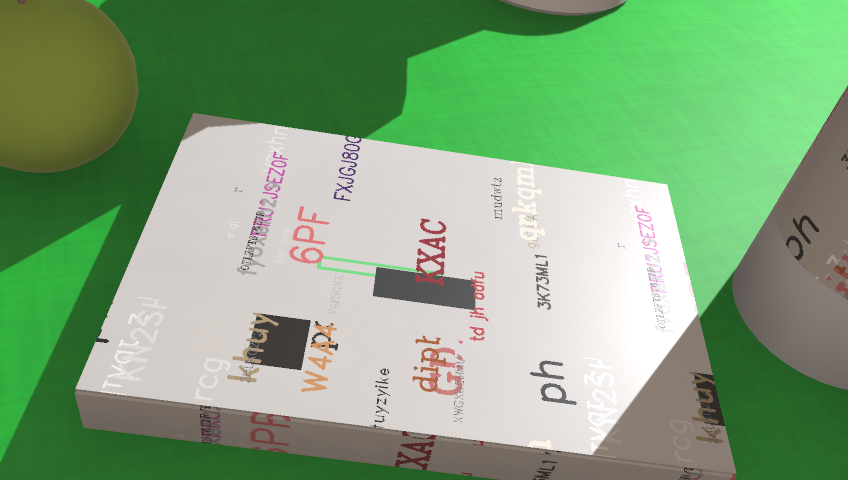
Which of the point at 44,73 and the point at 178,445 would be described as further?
the point at 44,73

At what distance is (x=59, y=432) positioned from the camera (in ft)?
0.816

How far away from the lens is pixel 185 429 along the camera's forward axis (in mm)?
249

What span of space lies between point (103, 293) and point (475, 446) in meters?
0.141

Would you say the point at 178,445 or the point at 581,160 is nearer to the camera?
the point at 178,445

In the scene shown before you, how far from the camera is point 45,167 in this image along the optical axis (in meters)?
0.305

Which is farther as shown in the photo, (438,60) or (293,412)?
(438,60)

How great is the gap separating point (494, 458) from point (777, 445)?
10.6 cm

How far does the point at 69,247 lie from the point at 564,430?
0.614 feet

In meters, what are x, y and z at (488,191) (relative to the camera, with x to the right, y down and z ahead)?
(0.026, -0.019, 0.327)

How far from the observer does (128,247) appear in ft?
0.998

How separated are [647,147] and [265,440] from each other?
0.783ft

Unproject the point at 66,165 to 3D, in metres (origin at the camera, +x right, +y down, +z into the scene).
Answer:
(-0.134, -0.028, 0.309)

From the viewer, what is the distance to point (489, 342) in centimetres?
27.3

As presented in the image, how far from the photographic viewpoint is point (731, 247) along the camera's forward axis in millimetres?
354

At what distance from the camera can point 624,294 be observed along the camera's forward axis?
29.8 centimetres

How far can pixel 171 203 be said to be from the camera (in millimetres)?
296
